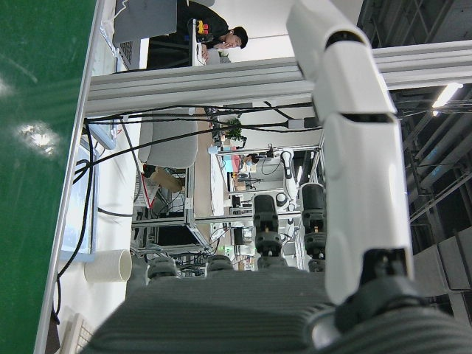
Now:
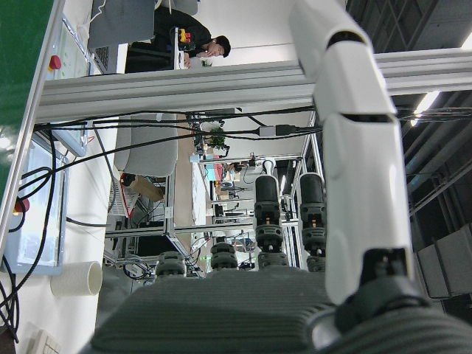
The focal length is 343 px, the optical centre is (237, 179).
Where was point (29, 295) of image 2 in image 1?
[67, 280]
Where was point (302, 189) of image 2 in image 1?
moved
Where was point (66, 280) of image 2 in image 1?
[99, 267]
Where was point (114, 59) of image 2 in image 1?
[137, 53]
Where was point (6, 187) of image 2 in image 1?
[64, 179]
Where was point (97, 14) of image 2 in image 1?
[122, 9]
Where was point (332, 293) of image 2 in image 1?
on the gripper
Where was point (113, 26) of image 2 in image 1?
[137, 21]
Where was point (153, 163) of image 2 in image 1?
[174, 155]
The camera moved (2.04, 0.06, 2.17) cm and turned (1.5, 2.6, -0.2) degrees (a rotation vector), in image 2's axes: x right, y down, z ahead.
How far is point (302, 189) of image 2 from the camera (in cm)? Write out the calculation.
In image 1: it moved, so can't triangulate
Estimated depth ≈ 22.2 cm
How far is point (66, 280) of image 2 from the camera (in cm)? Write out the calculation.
In image 1: (99, 267)
Lens distortion: small
With the camera's turn undone = (99, 267) rotated by (-1.5, -2.6, 0.2) degrees = (79, 278)
Disparity in x = 79 - 66 = 13 px
Pixels from centre = 79 - 237 = -158 px
Depth = (focal length × move right - pixels from centre × move ahead) / disparity = (343 × 2.04 - (-158) × 2.17) / 13 = (699.72 - (-342.86)) / 13 = 1042.58 / 13 = 80.2 cm
